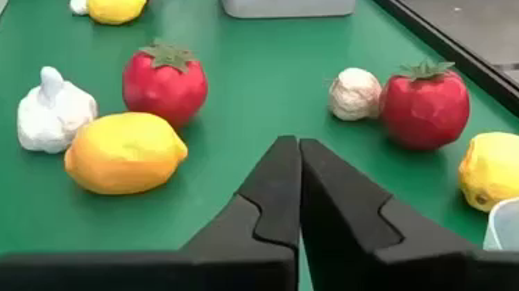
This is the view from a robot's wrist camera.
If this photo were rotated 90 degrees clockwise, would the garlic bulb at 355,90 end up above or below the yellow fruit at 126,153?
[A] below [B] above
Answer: [A]
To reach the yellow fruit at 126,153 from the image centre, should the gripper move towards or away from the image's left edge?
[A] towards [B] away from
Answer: [A]
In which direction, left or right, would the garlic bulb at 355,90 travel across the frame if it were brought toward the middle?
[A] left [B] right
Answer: [A]
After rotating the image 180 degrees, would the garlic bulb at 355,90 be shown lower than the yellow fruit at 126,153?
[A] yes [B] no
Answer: [A]
